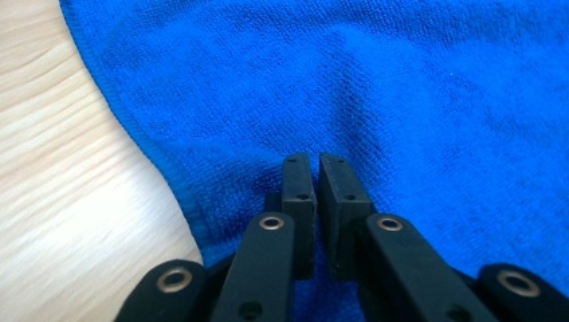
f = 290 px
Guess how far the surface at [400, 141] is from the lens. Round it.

Approx. 13 cm.

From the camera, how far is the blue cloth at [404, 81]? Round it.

Approx. 16 cm.

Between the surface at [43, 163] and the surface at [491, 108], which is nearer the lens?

The surface at [43, 163].

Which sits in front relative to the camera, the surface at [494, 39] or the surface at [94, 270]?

The surface at [94, 270].

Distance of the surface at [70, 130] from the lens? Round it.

Approx. 14 cm.

